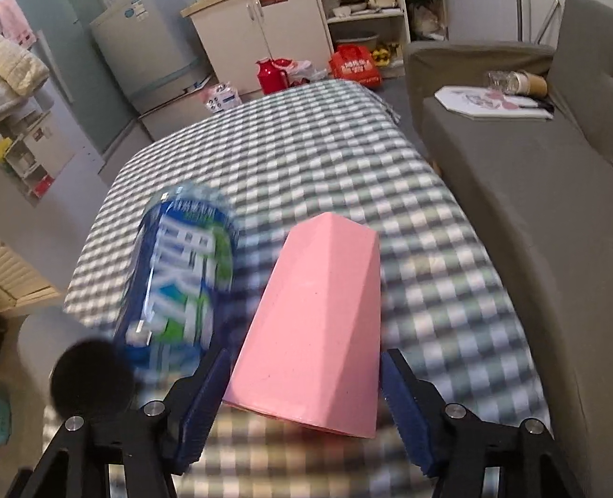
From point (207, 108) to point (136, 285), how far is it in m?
1.775

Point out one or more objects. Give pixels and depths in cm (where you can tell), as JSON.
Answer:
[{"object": "pink faceted cup", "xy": [315, 331], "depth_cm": 9.9}, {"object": "grey sofa", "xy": [565, 222]}, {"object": "checked tablecloth", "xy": [305, 157], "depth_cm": 26.7}]

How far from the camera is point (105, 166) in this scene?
4.187 feet

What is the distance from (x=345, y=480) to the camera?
107 mm

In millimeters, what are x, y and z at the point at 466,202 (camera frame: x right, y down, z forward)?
(366, -114, 594)

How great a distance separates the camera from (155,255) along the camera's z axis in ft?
0.445

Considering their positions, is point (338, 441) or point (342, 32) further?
point (342, 32)

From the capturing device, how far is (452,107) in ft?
2.087

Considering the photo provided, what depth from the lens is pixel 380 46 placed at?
147.8cm

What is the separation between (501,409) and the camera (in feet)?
0.344

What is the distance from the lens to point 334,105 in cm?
32.4

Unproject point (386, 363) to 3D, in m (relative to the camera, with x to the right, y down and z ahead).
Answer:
(0.030, 0.042, 0.100)

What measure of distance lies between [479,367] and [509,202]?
446 mm

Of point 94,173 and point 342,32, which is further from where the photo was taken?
point 342,32

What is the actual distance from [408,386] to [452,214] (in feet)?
0.472

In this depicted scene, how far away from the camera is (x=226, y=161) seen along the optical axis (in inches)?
11.98

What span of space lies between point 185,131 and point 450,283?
426mm

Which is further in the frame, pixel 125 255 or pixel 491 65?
pixel 491 65
